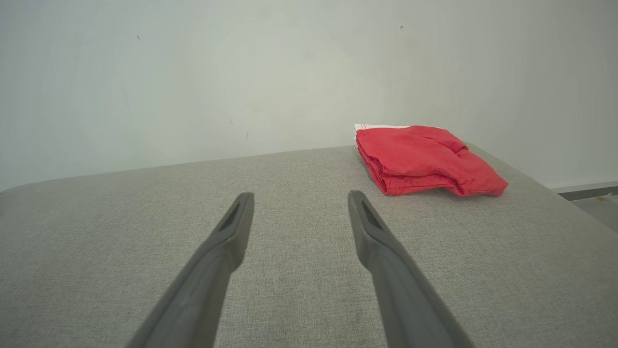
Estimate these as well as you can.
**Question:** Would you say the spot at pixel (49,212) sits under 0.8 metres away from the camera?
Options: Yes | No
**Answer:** Yes

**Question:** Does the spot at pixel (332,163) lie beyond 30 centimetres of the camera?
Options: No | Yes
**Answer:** Yes

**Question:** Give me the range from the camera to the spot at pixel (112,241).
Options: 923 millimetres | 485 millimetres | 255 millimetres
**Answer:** 255 millimetres

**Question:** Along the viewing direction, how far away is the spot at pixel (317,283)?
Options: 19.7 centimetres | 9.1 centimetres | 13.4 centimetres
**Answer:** 19.7 centimetres

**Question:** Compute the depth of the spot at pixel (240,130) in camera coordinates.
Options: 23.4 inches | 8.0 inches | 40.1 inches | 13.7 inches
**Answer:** 23.4 inches

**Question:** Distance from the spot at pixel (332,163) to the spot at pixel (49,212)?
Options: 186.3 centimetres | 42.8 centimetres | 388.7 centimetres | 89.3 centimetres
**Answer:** 42.8 centimetres

